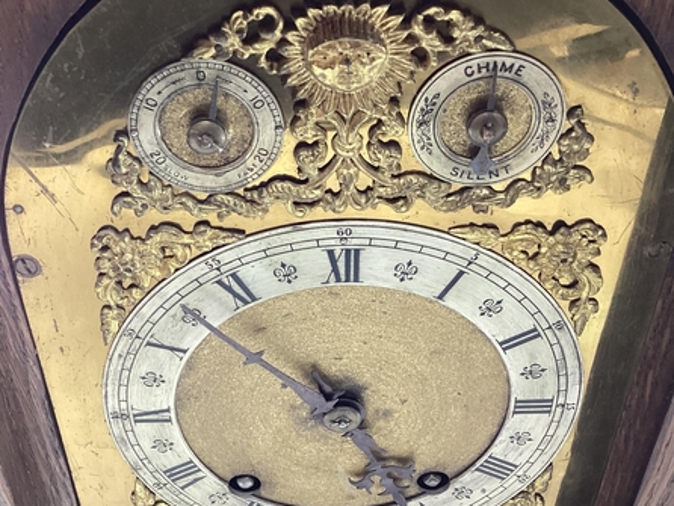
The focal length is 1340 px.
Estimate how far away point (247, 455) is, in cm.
45.9
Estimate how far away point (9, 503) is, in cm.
44.5
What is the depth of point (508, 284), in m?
0.418
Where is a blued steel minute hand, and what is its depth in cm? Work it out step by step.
Location: (266, 366)
Edge pixels: (182, 307), (331, 410)
Size in the image = √((331 − 182)² + (410 − 307)²) = 181 px
Real size ≈ 5.8 cm
Depth = focal length × real size ÷ size in the image = 1340 × 5.8 ÷ 181 = 42.9 cm
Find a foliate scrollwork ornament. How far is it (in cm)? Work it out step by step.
Location: (352, 114)
Edge pixels: (117, 141), (579, 109)
Size in the image = √((579 − 117)² + (141 − 109)²) = 463 px
Real size ≈ 13.2 cm
Depth = focal length × real size ÷ size in the image = 1340 × 13.2 ÷ 463 = 38.2 cm
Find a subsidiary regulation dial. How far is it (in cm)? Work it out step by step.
Location: (487, 118)
Edge pixels: (411, 145), (561, 89)
Size in the image = √((561 − 411)² + (145 − 89)²) = 160 px
Real size ≈ 4.6 cm
Depth = focal length × real size ÷ size in the image = 1340 × 4.6 ÷ 160 = 38.5 cm
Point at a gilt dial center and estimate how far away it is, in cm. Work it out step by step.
Location: (357, 358)
Edge pixels: (179, 410), (505, 373)
Size in the image = √((505 − 179)² + (410 − 373)²) = 328 px
Real size ≈ 10.8 cm
Depth = focal length × real size ÷ size in the image = 1340 × 10.8 ÷ 328 = 44.1 cm
